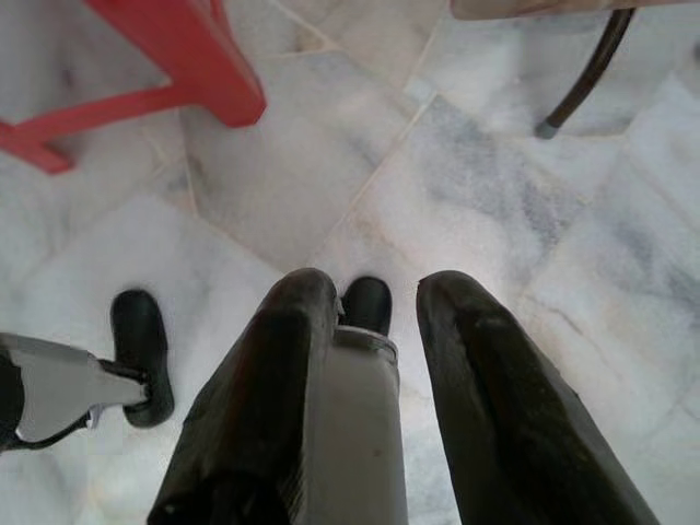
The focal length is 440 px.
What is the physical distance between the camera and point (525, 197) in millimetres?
625

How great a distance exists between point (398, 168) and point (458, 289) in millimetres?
562

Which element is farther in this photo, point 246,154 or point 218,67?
point 246,154

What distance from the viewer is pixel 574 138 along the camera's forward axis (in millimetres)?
619

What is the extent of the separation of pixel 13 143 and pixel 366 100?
17.48 inches

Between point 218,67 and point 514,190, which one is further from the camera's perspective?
point 514,190

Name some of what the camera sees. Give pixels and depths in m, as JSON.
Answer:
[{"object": "stool leg", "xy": [209, 77], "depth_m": 0.471}]

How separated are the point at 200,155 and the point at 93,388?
1.123ft

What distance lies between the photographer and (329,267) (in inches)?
24.96

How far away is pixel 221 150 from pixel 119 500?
0.55 meters

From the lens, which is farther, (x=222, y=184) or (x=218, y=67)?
(x=222, y=184)

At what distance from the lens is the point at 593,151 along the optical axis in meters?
0.62

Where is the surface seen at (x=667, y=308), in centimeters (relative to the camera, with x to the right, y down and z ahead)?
(46.3, 7.7, 62.6)

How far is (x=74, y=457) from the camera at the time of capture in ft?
2.13

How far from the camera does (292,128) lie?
0.63m

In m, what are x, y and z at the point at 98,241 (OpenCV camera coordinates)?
(-0.365, -0.022, 0.635)

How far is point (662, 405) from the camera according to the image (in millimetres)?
631

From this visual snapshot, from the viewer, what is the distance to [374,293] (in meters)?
0.61
